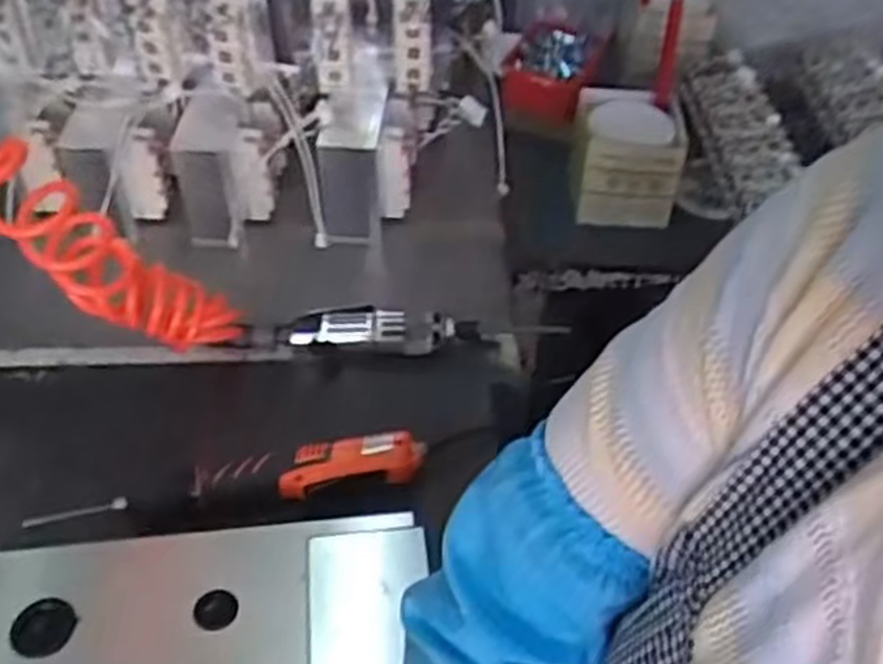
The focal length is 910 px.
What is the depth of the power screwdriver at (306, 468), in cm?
74.7
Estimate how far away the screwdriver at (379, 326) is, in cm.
86.8
